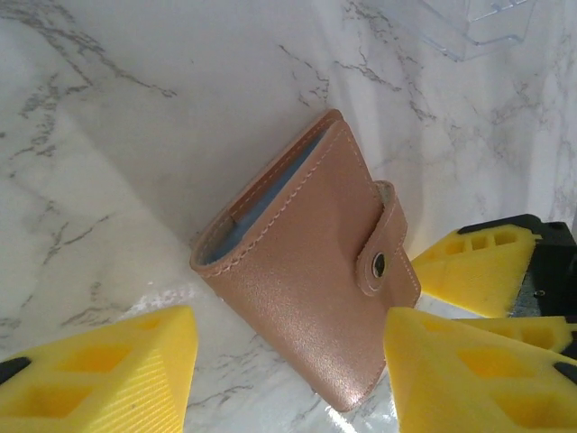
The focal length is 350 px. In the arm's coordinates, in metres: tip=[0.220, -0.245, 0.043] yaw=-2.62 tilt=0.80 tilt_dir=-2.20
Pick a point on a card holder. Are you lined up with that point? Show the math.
Card holder: at (303, 254)
Where the gripper would land if lowered straight down: (257, 306)
Offset right in the image: about 0.018 m
Offset up in the image: about 0.013 m
Image right, in the arm's axes = (cos(yaw), sin(yaw)) = (cos(-2.62), sin(-2.62)) = (-0.867, -0.498)
Image up, in the arm's axes = (-sin(yaw), cos(yaw)) = (0.498, -0.867)
Move = offset right * image right + offset up * image up = 0.018 * (-0.867, -0.498) + 0.013 * (0.498, -0.867) = (-0.009, -0.020) m
Target = tip + move = (0.220, -0.245) + (-0.009, -0.020) = (0.211, -0.265) m
Distance to move = sqrt((-0.009)^2 + (-0.020)^2) = 0.022 m
Lined up (within 0.02 m)? 0.022 >= 0.02, so no
